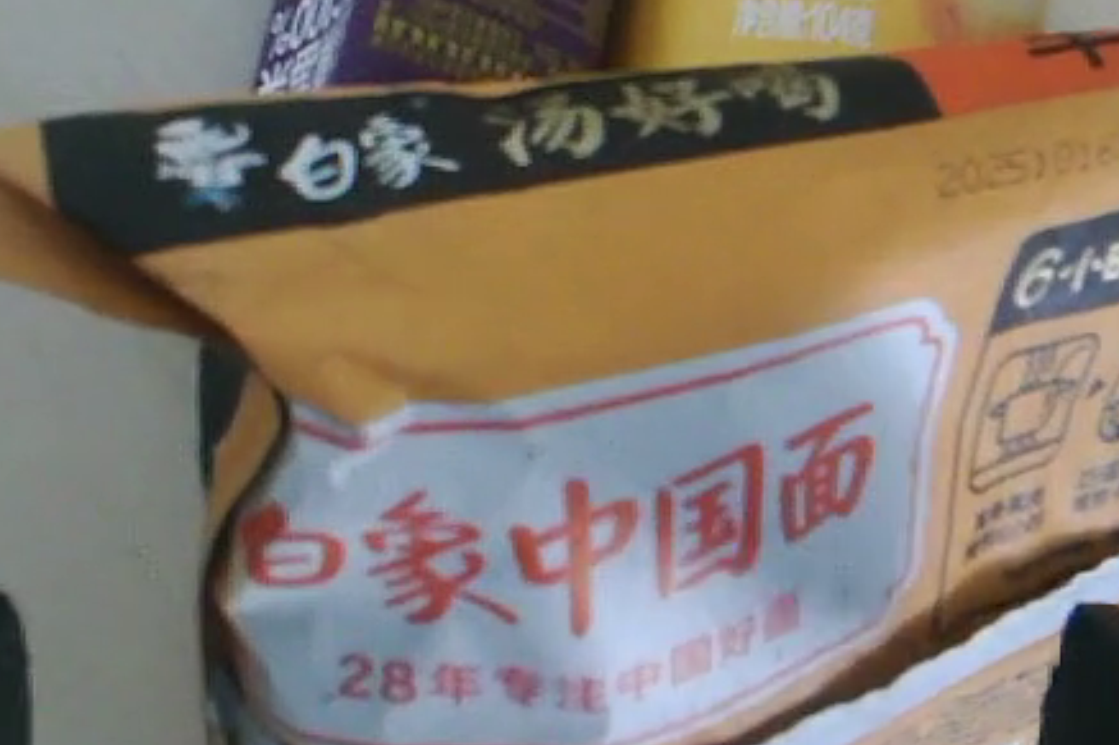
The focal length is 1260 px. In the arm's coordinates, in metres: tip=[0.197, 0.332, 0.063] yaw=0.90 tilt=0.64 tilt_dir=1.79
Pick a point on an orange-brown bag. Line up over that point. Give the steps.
Orange-brown bag: at (595, 426)
Going straight down, the gripper lands at: (557, 681)
Error right in the image ≈ -0.009 m (measured in the arm's xy plane; from this camera angle, the point appears right of the landing spot)
Error up in the image ≈ 0.022 m
Image right, in the arm's axes = (cos(yaw), sin(yaw)) = (cos(0.90), sin(0.90)) = (0.622, 0.783)
Image up, in the arm's axes = (-sin(yaw), cos(yaw)) = (-0.783, 0.622)
Move = error right × image right + error up × image up = -0.009 × (0.622, 0.783) + 0.022 × (-0.783, 0.622) = (-0.023, 0.007) m
Target = tip + move = (0.197, 0.332) + (-0.023, 0.007) = (0.174, 0.339) m
Length of the move = √((-0.023)² + 0.007²) = 0.024 m
Already lined up (within 0.02 m)? 0.024 ≥ 0.02, so no
